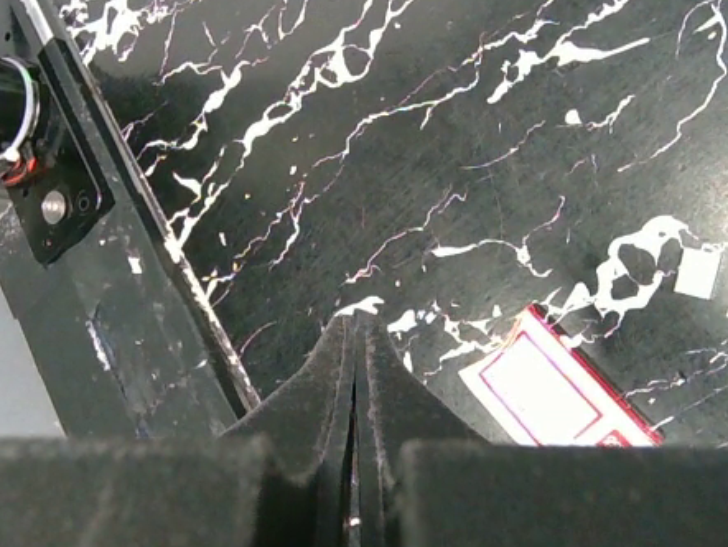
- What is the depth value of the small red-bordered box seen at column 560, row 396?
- approximately 0.244 m
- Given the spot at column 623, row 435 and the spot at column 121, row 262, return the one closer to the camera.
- the spot at column 623, row 435
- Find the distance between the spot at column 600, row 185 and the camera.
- approximately 0.249 m
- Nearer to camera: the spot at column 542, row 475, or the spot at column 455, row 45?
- the spot at column 542, row 475
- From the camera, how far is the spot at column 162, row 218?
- approximately 0.359 m
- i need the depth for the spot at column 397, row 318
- approximately 0.288 m
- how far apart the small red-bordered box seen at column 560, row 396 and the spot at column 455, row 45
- approximately 0.153 m
